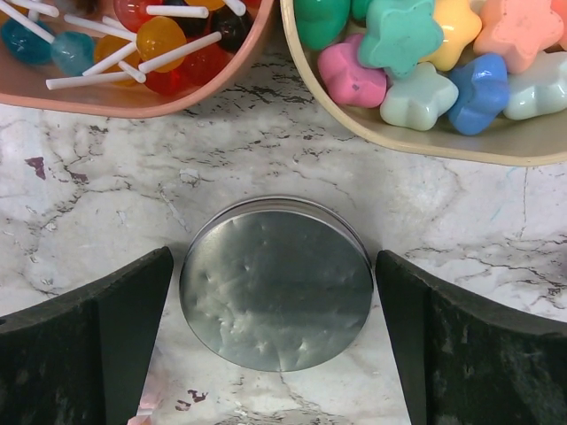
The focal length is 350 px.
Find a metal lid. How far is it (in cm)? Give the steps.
Position in the image: (276, 285)
Endpoints: (180, 284), (372, 284)
Apparent size = 372 − 180 = 192 px
Real size ≈ 8.0 cm
Depth = focal length × real size / apparent size = 350 × 8.0 / 192 = 14.6 cm
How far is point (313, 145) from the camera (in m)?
0.13
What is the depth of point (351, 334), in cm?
15.3
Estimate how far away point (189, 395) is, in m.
0.18
